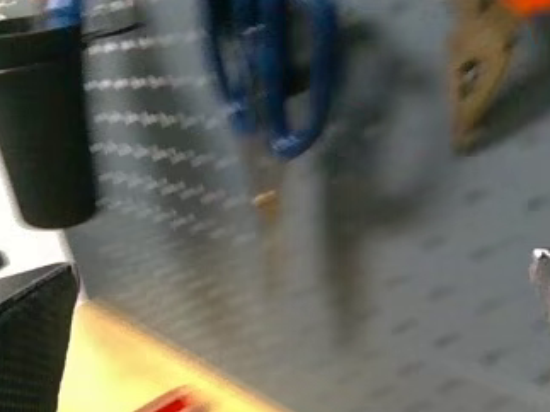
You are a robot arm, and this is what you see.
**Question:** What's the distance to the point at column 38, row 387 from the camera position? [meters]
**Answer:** about 0.081 meters

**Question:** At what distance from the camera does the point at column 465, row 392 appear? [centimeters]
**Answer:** about 32.4 centimeters

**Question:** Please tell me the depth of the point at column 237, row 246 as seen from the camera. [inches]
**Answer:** about 17.3 inches

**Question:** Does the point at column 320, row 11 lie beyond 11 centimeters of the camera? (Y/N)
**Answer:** Y

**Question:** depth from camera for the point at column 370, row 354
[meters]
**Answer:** about 0.369 meters

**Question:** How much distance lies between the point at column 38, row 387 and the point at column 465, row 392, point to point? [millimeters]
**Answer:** about 280 millimeters

